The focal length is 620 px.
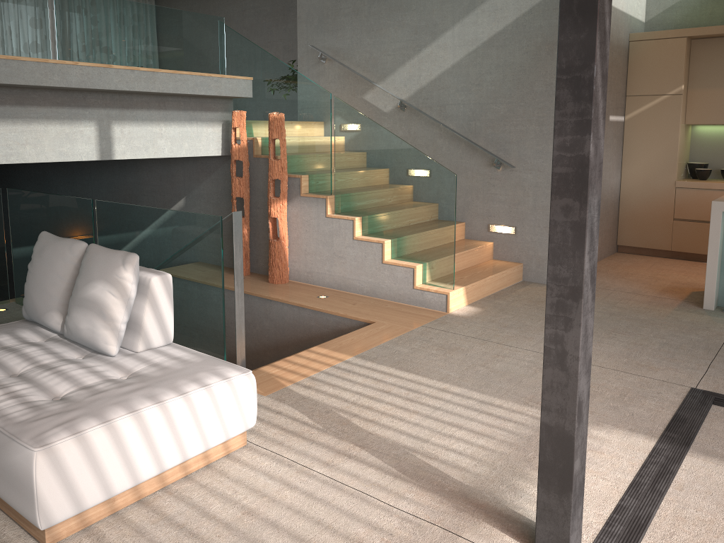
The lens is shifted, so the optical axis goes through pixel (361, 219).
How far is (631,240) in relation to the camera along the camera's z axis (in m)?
7.43

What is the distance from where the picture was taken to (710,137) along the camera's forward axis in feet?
24.1

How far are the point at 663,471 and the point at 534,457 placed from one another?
0.54 metres

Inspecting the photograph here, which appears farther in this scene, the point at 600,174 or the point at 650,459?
the point at 650,459

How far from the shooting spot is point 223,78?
5871mm

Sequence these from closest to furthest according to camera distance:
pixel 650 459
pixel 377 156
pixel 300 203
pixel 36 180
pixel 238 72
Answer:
1. pixel 650 459
2. pixel 377 156
3. pixel 300 203
4. pixel 238 72
5. pixel 36 180

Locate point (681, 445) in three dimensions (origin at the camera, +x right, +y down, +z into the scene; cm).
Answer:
(150, 106, 293)

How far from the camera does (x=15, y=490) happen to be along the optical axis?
7.17 ft

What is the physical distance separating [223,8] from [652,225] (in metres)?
8.96

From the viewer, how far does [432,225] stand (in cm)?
515

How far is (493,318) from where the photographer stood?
16.1 feet

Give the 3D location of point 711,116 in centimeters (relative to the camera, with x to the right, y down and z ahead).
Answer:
(390, -115, 697)

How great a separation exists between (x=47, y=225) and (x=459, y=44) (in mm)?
4129

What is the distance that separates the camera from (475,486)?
259 cm

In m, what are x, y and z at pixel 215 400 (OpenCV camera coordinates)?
(-0.63, 0.77, 2.67)

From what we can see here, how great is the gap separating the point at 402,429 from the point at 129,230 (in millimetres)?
2222

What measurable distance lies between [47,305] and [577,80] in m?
2.85

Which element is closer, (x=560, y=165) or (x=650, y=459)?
(x=560, y=165)

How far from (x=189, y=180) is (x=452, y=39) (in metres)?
3.22

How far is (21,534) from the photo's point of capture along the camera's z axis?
2.28 metres

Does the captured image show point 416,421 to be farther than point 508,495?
Yes

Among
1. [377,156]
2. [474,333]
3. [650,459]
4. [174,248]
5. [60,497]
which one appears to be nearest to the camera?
[60,497]

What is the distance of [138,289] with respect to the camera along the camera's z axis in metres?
3.10
